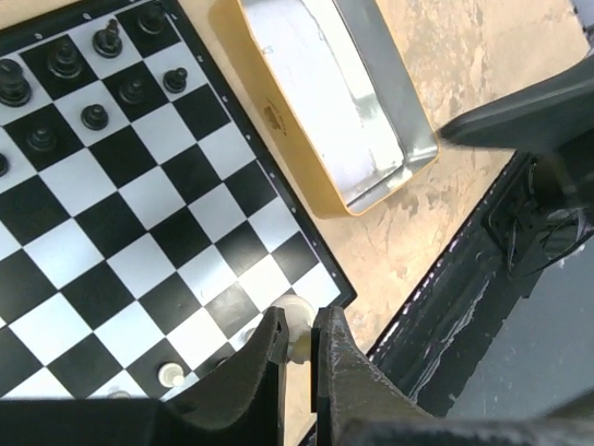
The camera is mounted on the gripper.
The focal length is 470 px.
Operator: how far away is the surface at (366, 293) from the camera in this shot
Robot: 0.417 metres.
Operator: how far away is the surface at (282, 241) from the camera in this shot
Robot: 0.364 metres.
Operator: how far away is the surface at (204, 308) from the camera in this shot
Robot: 0.333 metres.
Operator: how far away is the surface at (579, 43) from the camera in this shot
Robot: 0.593 metres.
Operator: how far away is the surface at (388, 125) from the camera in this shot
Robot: 0.429 metres.
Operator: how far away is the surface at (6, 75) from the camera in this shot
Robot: 0.255 metres.
